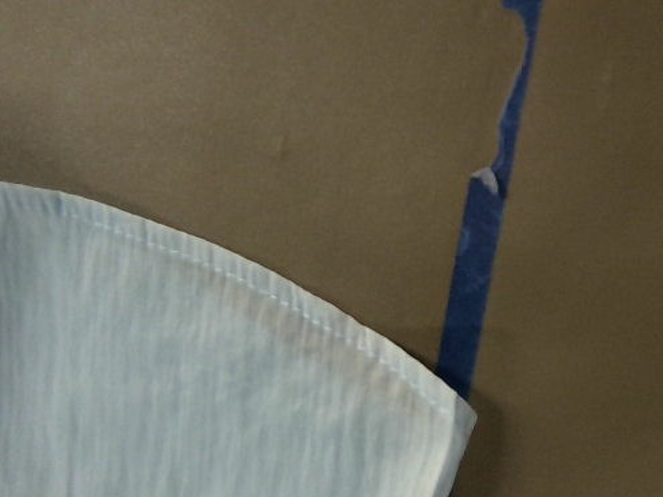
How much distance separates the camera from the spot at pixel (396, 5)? 165 millimetres.
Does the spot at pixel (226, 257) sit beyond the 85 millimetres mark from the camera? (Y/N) Y.
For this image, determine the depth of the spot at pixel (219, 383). 178 millimetres.
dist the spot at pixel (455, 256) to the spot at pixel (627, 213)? 44 millimetres.
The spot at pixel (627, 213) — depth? 150 millimetres.
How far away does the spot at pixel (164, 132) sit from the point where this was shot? 186 millimetres.
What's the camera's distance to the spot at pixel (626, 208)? 150 millimetres.
